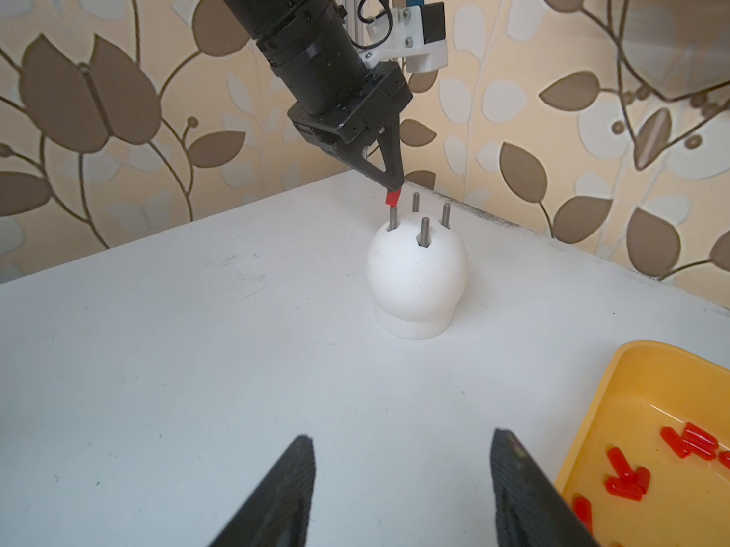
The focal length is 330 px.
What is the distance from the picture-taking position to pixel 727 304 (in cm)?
41.4

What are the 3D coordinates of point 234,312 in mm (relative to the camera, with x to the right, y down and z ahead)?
(-157, 44, 426)

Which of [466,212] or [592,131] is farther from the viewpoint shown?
[466,212]

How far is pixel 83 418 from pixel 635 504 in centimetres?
46.8

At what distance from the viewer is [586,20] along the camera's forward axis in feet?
1.311

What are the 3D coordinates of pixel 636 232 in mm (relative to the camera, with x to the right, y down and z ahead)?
(410, -57, 455)

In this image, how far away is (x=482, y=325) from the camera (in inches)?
15.36

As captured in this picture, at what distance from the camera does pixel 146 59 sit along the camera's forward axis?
536mm

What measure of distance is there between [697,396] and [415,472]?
10.08 inches

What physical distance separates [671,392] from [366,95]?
0.364m

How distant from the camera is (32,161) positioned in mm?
511

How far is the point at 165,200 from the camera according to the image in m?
0.637

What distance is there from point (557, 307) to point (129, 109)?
0.690 metres

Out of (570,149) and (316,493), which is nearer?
(316,493)

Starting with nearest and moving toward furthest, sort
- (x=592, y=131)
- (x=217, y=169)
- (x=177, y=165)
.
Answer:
(x=592, y=131)
(x=177, y=165)
(x=217, y=169)

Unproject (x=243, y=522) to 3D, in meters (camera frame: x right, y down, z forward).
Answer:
(-0.023, 0.046, 0.069)

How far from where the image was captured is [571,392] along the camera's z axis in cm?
31.4

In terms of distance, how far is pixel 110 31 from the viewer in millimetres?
500

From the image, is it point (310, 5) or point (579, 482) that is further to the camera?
point (579, 482)

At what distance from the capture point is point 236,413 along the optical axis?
320 mm

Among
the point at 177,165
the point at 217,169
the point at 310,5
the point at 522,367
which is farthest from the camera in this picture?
the point at 217,169

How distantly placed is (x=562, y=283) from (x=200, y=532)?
47.2 cm

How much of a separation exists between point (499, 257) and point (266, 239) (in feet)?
1.238
